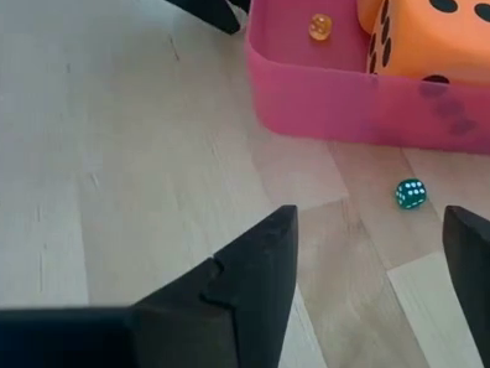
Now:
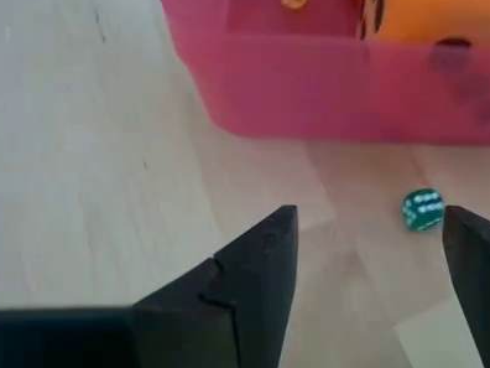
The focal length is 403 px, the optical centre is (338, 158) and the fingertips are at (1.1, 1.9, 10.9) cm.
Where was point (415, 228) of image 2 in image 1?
[404, 206]
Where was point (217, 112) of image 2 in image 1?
[265, 117]
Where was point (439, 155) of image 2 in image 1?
[423, 156]
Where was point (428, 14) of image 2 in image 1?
[420, 59]
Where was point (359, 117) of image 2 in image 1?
[368, 124]
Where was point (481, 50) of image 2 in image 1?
[455, 85]
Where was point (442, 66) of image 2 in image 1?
[427, 95]
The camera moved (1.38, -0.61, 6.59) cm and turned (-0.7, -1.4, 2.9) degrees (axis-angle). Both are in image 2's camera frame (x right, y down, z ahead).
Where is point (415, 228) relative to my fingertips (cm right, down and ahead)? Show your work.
Same point in image 1: (404, 206)
Lens distortion: small
With the camera's turn undone = (404, 206) rotated by (0.7, 1.4, -2.9) degrees = (416, 198)
Shift in y = 198 - 228 = -30 px
Pixels from centre = 198 - 158 = 40 px
Depth = (focal length * move down - pixels from centre * move ahead) / shift = (403 * (-0.61) - 40 * 6.59) / (-30) = (-245.83 - 263.6) / (-30) = -509.43 / (-30) = 17.0 cm
Right of the camera = (x - centre x) * depth / focal length = (415 - 338) * 17.0 / 403 = 3.2 cm
Down from the camera = (y - centre y) * depth / focal length = (228 - 158) * 17.0 / 403 = 3.0 cm
From the fingertips = (right, down, depth) - fingertips = (3.2, 3.0, 17.0) - (1.1, 1.9, 10.9) = (2.1, 1.1, 6.1) cm
Is that point where the fingertips would close? no
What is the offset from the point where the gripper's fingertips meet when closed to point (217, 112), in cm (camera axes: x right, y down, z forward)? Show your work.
Same point in image 1: (265, 117)
Lens distortion: small
With the camera's turn undone = (265, 117) rotated by (0.7, 1.4, -2.9) degrees = (273, 116)
Shift in x = 273 - 217 = 56 px
Pixels from centre = 273 - 338 = -65 px
Depth = (focal length * move right - pixels from centre * move ahead) / shift = (403 * 1.38 - (-65) * 6.59) / 56 = (556.14 - (-428.35)) / 56 = 984.49 / 56 = 17.6 cm
Right of the camera = (x - centre x) * depth / focal length = (217 - 338) * 17.6 / 403 = -5.3 cm
Down from the camera = (y - centre y) * depth / focal length = (112 - 158) * 17.6 / 403 = -2.0 cm
From the fingertips = (right, down, depth) - fingertips = (-5.3, -2.0, 17.6) - (1.1, 1.9, 10.9) = (-6.4, -3.9, 6.7) cm
Is that point where the fingertips would close? no
